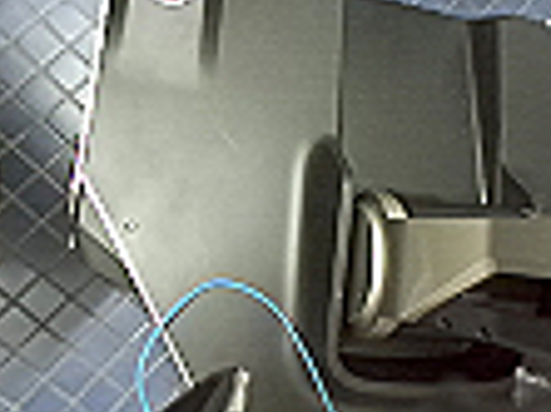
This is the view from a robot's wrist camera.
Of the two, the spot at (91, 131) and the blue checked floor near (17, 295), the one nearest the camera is the spot at (91, 131).
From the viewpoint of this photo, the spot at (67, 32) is 657 millimetres away.
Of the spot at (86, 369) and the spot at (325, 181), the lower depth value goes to the spot at (325, 181).
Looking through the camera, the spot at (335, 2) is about 446 millimetres away.
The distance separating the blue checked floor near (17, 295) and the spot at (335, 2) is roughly 558 millimetres.
